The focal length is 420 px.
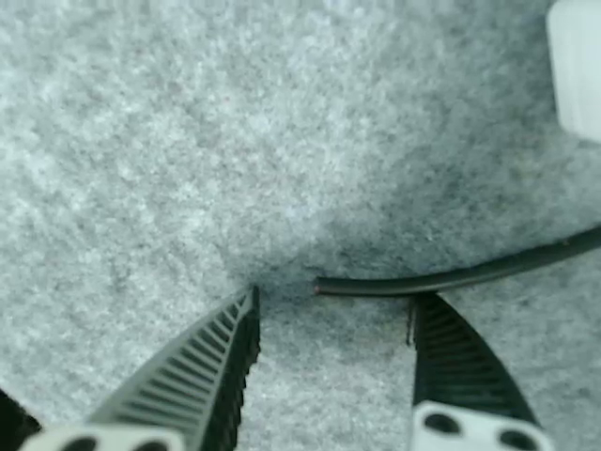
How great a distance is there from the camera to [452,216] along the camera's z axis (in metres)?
0.15

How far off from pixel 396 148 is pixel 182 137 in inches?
2.71

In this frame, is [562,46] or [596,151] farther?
[596,151]

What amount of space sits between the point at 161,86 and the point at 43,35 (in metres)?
0.04

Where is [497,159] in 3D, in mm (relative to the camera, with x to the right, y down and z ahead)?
(65, -22, 138)

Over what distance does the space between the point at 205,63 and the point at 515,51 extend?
90 mm

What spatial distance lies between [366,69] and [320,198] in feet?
0.14

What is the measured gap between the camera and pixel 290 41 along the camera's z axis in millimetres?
123

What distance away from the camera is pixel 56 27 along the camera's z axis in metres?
0.12

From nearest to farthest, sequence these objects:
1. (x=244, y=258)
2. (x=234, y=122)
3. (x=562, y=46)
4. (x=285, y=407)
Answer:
(x=562, y=46)
(x=234, y=122)
(x=244, y=258)
(x=285, y=407)

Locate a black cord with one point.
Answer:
(451, 276)

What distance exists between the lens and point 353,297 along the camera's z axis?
0.16m

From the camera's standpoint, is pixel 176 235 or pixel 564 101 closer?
pixel 564 101

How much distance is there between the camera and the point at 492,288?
0.16 m

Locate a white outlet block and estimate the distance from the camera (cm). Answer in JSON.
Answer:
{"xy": [577, 66], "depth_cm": 10.4}

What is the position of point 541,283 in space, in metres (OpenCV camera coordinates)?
(0.093, 0.022, 0.164)

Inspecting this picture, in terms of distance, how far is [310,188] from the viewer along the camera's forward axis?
14.3 cm

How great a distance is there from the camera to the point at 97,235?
0.493ft

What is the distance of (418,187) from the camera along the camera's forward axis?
0.14 m
